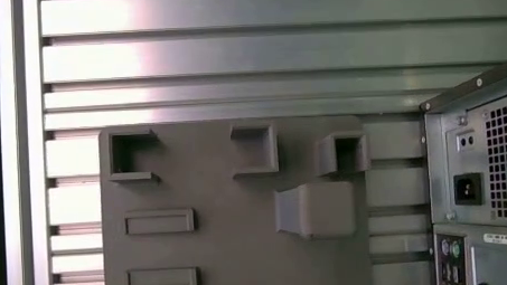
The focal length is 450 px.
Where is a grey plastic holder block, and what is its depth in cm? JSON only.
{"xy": [317, 210], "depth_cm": 22.5}
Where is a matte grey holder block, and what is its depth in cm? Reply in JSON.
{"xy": [255, 139], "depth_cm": 36.1}
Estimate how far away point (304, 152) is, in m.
0.365
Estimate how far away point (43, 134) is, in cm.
36.9
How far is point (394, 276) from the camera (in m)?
0.370
